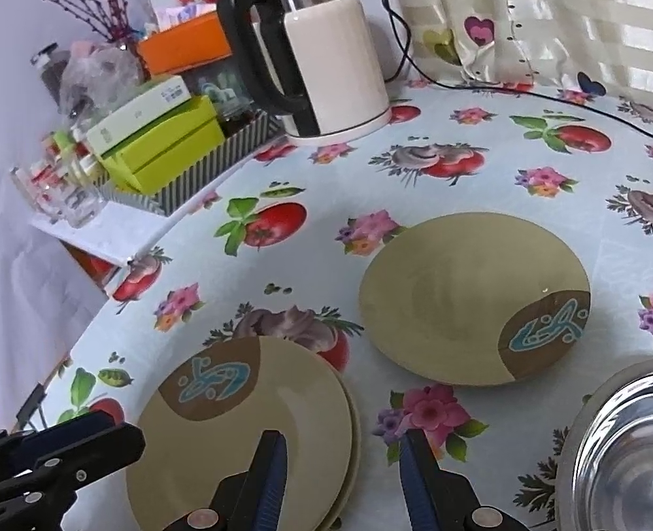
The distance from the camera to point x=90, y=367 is 332 millimetres.
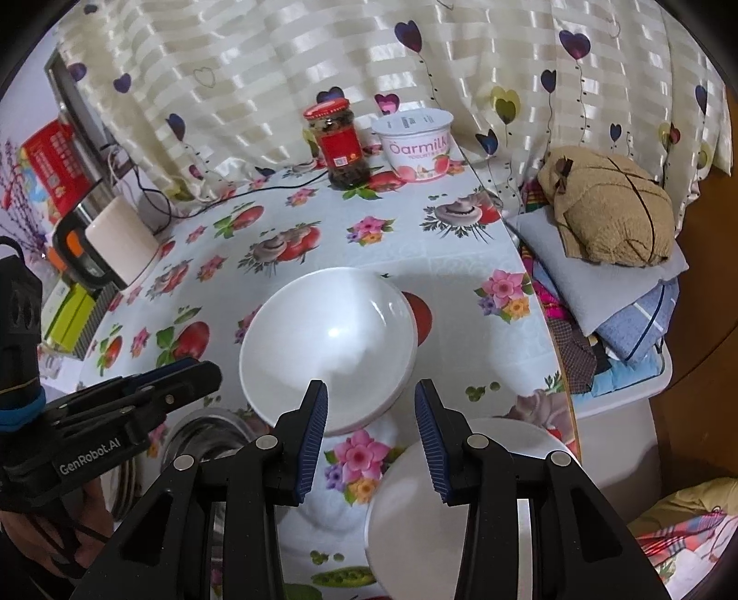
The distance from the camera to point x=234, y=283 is 336 millimetres.
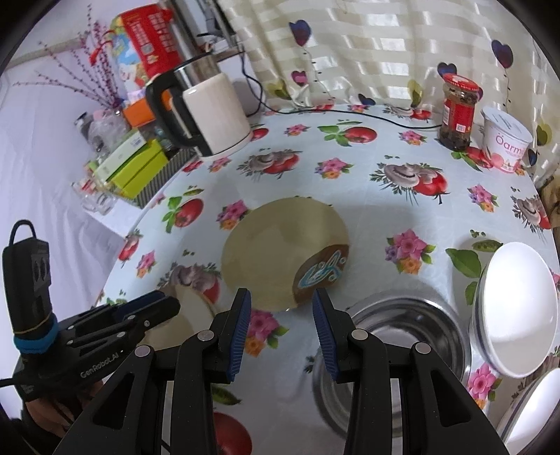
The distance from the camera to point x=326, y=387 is 129 millimetres.
